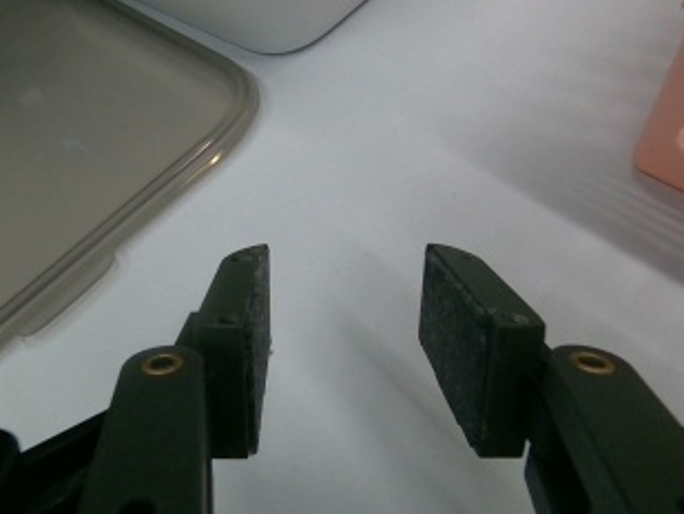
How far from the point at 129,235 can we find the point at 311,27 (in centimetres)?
12.3

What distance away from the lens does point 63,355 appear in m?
0.160

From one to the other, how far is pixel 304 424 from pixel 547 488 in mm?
82

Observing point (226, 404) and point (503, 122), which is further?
point (503, 122)

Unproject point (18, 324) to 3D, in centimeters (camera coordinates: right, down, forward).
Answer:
(-11.7, 2.5, 16.6)

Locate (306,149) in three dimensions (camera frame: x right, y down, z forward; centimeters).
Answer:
(-1.4, -4.3, 19.2)

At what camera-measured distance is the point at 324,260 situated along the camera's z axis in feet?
0.540

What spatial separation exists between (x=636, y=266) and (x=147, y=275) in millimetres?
160

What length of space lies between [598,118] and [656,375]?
0.307ft

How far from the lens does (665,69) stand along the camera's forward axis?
0.185 metres

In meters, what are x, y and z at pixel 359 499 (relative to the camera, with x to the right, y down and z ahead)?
(0.004, 0.063, 0.125)

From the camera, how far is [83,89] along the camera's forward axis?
0.234 m

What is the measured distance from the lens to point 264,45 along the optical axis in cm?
22.0

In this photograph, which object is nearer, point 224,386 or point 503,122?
point 224,386

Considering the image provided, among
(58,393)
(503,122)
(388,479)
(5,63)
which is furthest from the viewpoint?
(5,63)

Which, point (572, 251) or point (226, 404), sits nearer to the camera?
point (226, 404)

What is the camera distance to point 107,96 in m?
0.228

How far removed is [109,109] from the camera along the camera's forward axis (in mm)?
222

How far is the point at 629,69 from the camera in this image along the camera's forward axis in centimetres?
18.8

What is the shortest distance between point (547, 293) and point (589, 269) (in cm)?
1.5

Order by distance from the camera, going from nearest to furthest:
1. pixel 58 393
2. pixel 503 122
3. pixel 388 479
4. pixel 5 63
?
pixel 388 479
pixel 58 393
pixel 503 122
pixel 5 63

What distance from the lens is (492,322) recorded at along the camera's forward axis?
0.238 ft

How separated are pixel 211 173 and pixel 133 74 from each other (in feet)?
0.285
